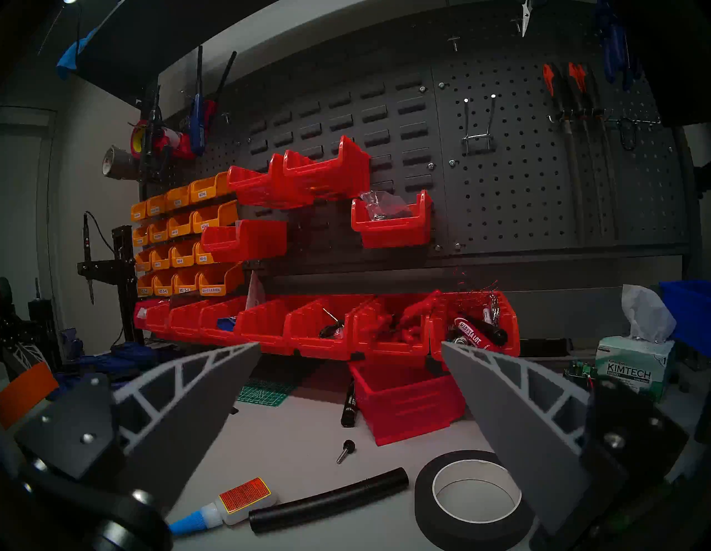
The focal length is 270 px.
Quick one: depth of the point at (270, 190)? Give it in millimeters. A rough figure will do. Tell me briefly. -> About 452 mm from the camera.
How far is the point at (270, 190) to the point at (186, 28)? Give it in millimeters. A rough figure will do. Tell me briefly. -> Roughly 635 mm.
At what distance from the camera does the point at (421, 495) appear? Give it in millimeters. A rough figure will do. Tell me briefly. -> 210 mm, roughly.
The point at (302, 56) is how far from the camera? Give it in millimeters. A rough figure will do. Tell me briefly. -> 562 mm.
